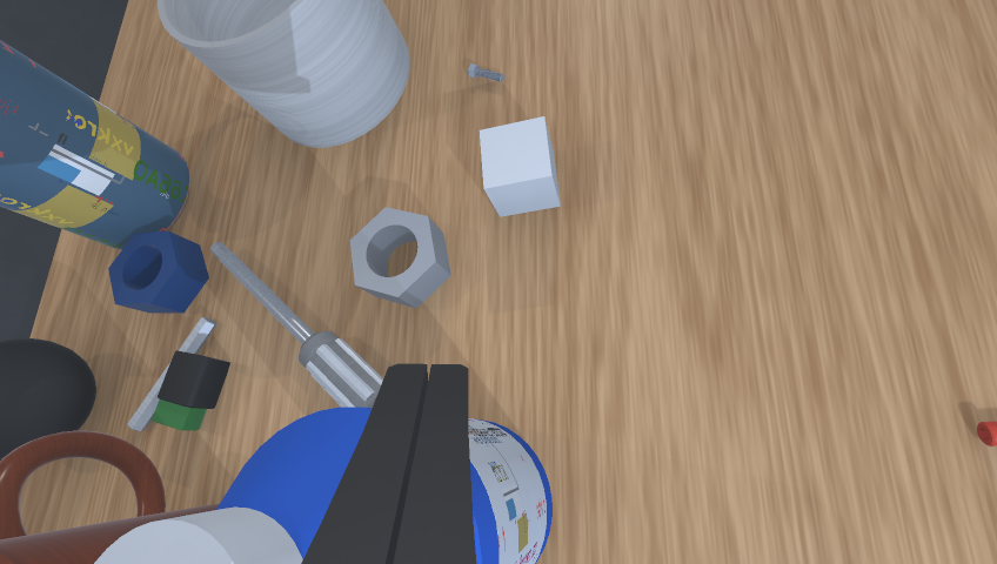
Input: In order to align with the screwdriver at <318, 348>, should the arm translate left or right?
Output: left
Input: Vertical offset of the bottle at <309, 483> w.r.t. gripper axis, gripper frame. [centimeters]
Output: down: 2.0 cm
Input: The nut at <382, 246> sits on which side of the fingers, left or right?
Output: left
